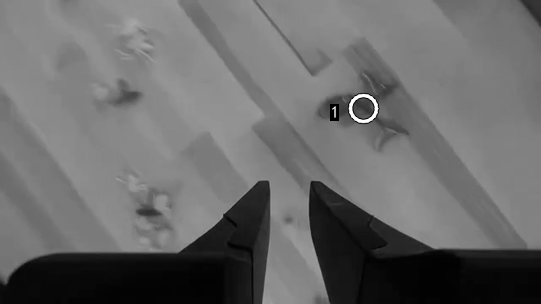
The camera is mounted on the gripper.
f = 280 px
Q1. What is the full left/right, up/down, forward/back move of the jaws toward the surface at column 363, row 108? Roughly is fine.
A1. right: 54 mm; up: 16 mm; forward: 90 mm

